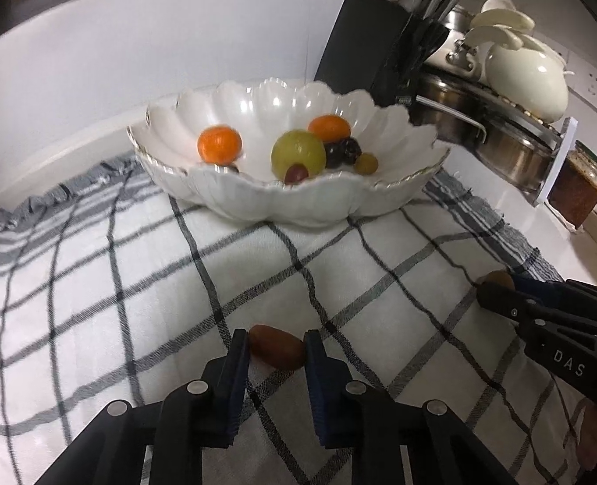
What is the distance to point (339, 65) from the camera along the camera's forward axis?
32.6 centimetres

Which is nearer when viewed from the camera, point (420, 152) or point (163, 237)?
point (163, 237)

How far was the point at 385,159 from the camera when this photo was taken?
26.4cm

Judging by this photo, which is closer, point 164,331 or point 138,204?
point 164,331

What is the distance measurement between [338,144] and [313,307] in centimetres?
17.3

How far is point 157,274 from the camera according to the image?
6.40 inches

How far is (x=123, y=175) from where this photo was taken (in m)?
0.254

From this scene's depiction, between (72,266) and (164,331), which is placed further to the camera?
(72,266)

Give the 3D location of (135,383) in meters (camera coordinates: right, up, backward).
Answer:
(-0.085, -0.073, -0.108)

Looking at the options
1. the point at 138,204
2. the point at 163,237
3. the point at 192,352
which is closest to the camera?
the point at 192,352

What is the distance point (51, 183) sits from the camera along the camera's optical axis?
0.762 ft

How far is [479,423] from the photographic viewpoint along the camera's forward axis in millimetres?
102

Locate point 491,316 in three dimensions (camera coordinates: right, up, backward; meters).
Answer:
(0.144, -0.050, -0.157)

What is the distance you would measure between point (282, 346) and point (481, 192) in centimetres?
33.3

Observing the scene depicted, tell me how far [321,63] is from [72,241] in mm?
403

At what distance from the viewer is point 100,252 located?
0.565ft

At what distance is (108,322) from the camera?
13.2cm

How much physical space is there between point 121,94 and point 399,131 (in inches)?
13.55

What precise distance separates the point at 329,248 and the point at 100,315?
165 millimetres

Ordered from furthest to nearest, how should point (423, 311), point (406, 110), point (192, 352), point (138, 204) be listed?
1. point (406, 110)
2. point (138, 204)
3. point (423, 311)
4. point (192, 352)

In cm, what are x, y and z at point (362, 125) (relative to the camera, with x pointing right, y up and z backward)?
(8.0, 14.4, -30.3)

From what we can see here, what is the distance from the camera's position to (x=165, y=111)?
0.778 feet

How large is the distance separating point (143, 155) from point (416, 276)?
0.199 meters
